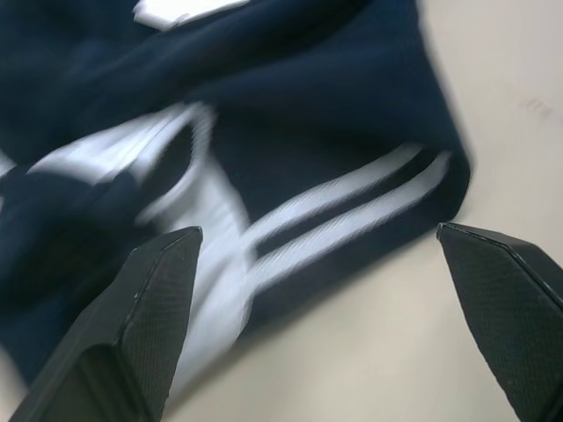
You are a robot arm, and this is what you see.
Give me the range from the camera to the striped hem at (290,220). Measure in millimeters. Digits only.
158
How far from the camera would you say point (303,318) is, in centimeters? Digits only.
16.2
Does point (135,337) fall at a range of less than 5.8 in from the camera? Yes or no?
yes
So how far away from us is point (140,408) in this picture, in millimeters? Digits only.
63
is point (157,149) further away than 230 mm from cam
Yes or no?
no
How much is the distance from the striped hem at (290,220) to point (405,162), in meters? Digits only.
0.062
